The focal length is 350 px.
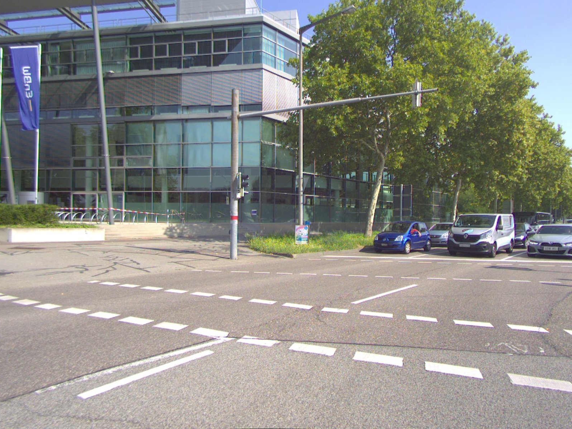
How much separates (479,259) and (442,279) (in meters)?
5.72

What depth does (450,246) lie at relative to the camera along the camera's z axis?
53.4 feet

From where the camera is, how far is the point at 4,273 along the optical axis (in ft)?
28.8

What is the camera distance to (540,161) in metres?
40.1

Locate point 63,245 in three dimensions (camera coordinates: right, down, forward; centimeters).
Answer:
(-925, 125, 1424)

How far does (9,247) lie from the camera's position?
13018 millimetres

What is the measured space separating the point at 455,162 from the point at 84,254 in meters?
32.5

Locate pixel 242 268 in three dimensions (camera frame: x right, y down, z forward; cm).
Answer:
(-134, 159, 1067)

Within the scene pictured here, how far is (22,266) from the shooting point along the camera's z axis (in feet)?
31.9

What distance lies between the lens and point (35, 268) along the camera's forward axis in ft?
31.5

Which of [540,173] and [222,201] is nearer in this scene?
[540,173]

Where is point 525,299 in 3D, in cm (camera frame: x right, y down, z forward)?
(466, 159, 705)

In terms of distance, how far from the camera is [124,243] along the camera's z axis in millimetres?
16120

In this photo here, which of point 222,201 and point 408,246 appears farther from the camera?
point 222,201

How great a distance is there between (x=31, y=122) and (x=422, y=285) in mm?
21819

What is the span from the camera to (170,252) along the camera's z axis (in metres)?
13.6

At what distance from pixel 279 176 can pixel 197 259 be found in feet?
93.6

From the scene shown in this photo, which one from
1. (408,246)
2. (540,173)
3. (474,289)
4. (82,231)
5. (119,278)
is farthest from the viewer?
(540,173)

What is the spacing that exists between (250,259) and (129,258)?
13.8ft

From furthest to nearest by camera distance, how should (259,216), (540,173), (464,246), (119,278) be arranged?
(540,173)
(259,216)
(464,246)
(119,278)

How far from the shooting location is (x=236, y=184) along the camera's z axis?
1318 cm

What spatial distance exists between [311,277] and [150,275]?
13.9 ft

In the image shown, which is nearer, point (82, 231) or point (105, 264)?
point (105, 264)
